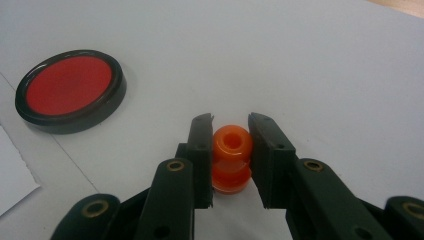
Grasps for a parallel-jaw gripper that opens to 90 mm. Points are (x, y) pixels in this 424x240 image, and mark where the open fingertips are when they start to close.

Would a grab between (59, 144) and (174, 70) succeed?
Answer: No

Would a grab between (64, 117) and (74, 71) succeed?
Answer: No

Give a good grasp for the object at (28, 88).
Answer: [[9, 129], [131, 62]]

